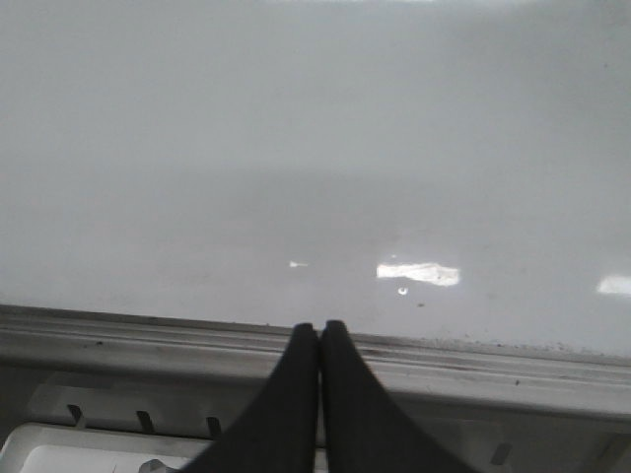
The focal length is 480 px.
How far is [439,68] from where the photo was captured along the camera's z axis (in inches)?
6.77

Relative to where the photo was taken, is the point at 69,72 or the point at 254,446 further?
the point at 69,72

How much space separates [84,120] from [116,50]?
0.028 metres

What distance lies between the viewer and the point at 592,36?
0.555 ft

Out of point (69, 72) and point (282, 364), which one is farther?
point (69, 72)

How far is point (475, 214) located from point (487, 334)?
0.136 ft

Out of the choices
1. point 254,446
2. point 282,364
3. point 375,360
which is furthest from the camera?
point 375,360

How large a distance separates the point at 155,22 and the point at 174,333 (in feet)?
0.373

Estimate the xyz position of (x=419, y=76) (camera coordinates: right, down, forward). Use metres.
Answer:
(0.036, -0.053, 0.172)

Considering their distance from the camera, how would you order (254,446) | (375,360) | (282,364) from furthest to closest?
(375,360), (282,364), (254,446)

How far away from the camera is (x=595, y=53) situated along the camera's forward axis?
169mm

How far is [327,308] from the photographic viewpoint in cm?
17.1

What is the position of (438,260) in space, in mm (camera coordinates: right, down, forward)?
(42, 12, 169)

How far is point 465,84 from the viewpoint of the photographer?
171 millimetres

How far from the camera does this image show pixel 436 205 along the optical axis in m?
0.170

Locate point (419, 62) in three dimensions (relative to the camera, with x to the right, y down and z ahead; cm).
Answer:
(3.6, -5.8, 17.3)

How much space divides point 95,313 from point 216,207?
0.058 metres

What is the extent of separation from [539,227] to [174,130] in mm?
134

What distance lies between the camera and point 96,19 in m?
0.180

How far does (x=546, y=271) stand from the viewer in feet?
0.549

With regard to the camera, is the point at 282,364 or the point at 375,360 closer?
the point at 282,364

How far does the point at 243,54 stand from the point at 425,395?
135mm

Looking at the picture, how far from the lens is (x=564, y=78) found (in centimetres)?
16.9
